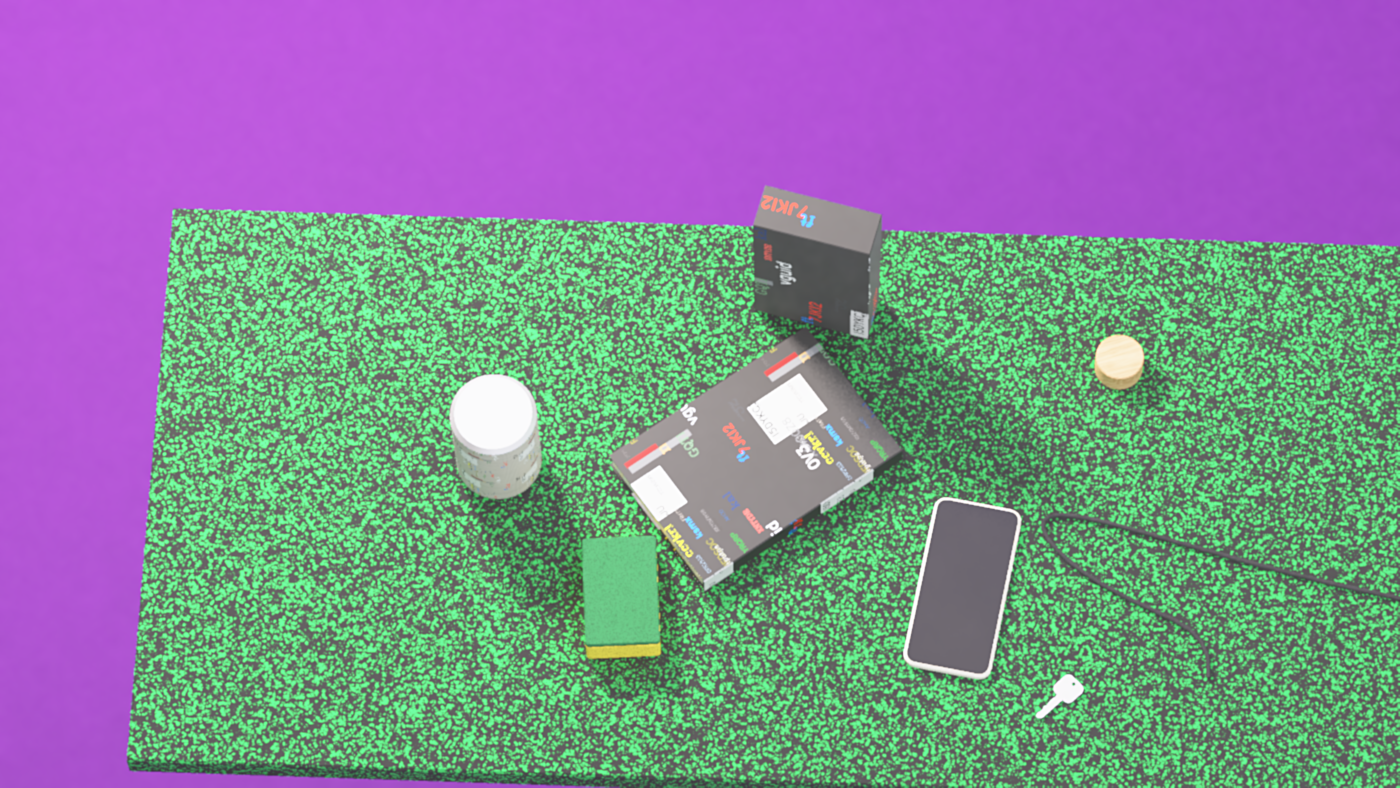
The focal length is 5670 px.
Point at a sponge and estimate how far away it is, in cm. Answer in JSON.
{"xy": [621, 597], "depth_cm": 484.4}
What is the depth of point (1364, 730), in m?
4.82
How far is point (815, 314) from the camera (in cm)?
495.4
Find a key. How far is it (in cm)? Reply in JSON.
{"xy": [1063, 694], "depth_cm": 483.7}
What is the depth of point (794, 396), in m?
4.93
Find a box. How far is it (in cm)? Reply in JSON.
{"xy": [816, 261], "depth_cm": 484.9}
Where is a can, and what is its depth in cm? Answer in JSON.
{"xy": [496, 436], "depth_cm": 482.1}
